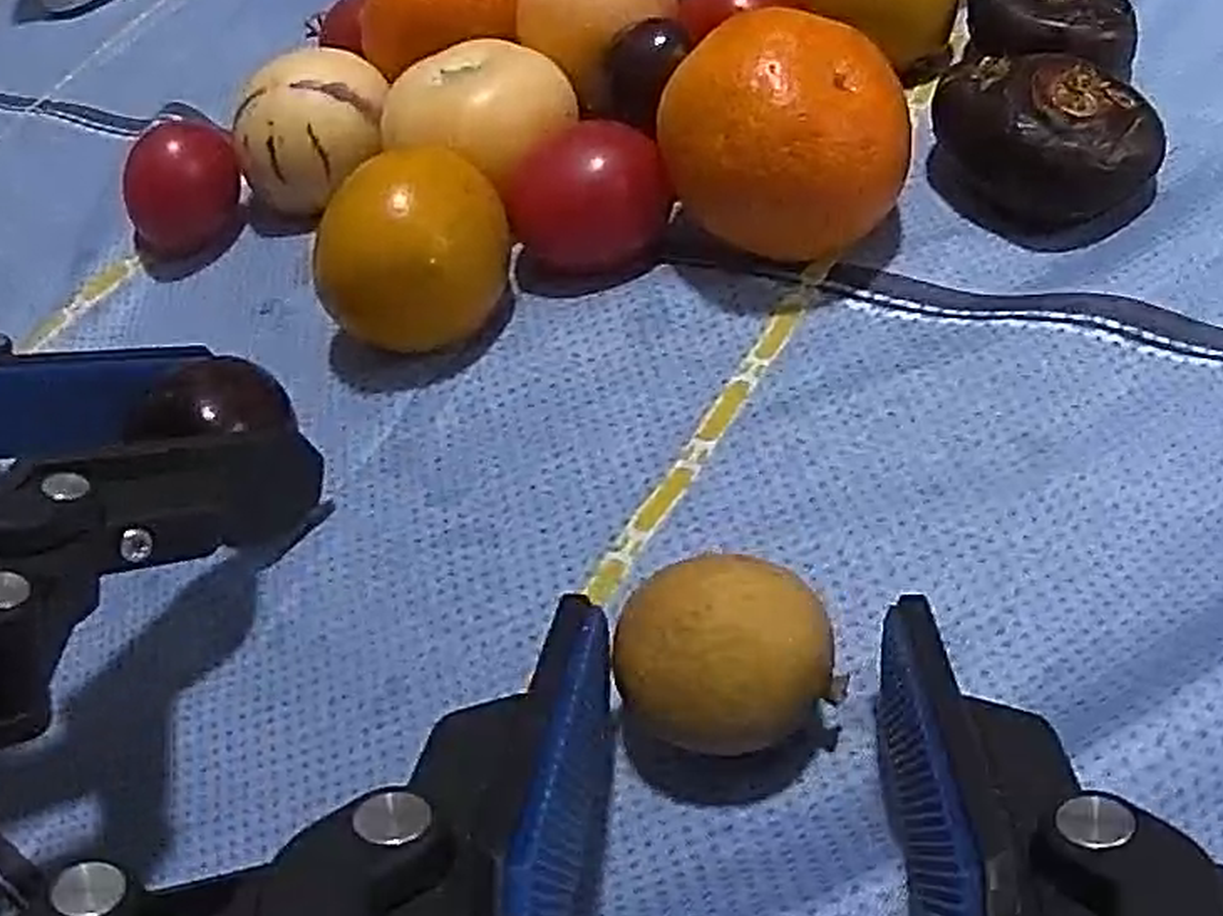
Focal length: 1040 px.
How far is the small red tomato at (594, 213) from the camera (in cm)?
20.2
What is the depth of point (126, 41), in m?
0.33
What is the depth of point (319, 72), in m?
0.21
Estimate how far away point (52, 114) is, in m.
0.30
